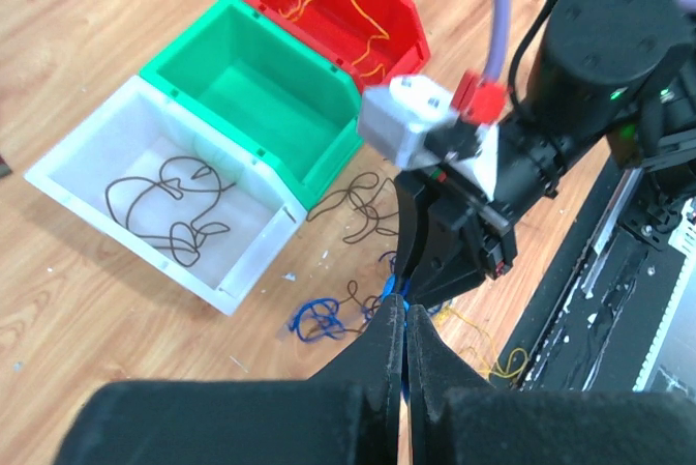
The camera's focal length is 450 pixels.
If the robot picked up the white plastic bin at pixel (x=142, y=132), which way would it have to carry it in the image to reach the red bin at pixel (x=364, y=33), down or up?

up

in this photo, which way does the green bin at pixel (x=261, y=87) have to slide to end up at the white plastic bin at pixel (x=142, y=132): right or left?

left

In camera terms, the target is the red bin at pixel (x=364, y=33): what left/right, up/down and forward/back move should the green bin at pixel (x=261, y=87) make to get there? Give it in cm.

right by 11.0, then up by 7.4, then forward by 3.1

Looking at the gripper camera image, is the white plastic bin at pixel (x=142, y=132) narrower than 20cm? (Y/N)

Y

